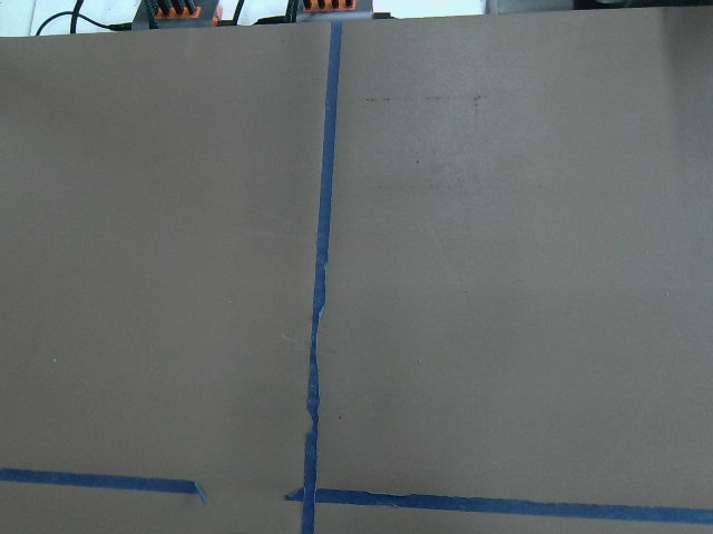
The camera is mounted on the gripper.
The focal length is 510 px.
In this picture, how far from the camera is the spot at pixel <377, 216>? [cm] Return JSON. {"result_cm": 42.6}
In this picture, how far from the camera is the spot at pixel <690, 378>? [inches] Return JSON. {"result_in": 14.8}
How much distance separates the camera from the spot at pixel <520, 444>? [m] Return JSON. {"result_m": 0.380}
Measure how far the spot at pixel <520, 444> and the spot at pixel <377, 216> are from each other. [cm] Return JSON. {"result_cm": 20.7}
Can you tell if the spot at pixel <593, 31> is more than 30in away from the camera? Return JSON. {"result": false}
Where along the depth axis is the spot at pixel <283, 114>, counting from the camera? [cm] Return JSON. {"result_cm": 45.3}
